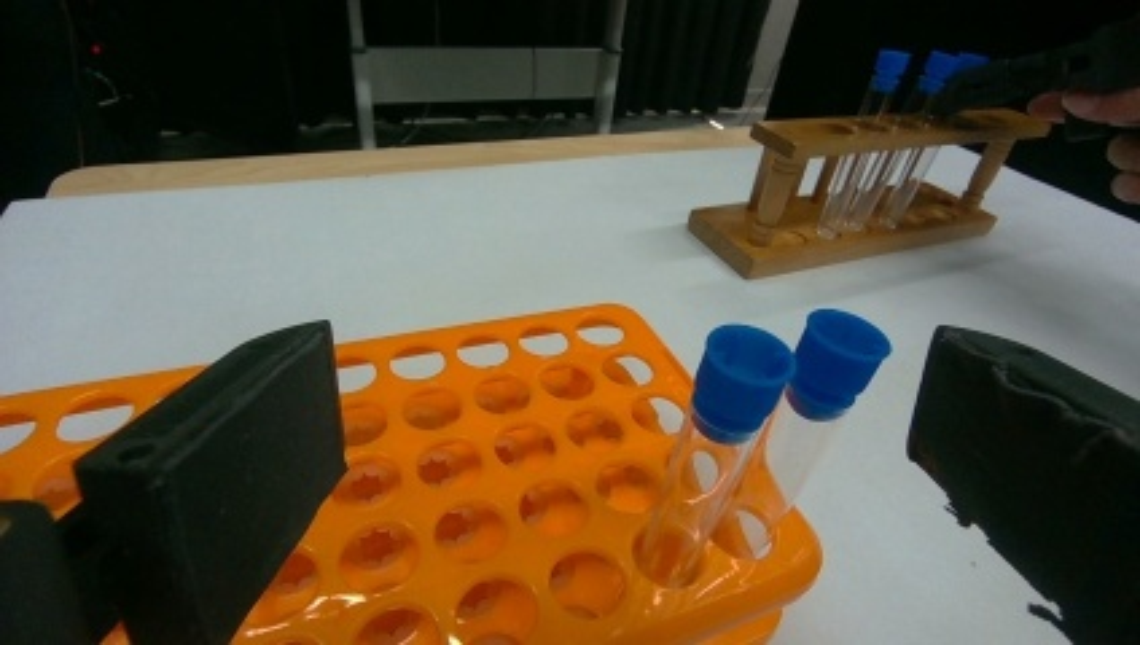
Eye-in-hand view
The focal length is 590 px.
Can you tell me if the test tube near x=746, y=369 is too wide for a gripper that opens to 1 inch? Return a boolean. False
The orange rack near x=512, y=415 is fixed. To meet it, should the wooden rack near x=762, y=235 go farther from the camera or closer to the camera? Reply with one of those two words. closer
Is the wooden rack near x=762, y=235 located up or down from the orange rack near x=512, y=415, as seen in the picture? up
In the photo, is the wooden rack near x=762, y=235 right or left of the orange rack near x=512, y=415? right
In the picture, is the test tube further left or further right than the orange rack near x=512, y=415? right
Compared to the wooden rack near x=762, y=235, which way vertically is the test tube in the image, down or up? down
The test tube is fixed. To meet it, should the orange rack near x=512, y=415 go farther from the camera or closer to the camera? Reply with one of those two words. closer
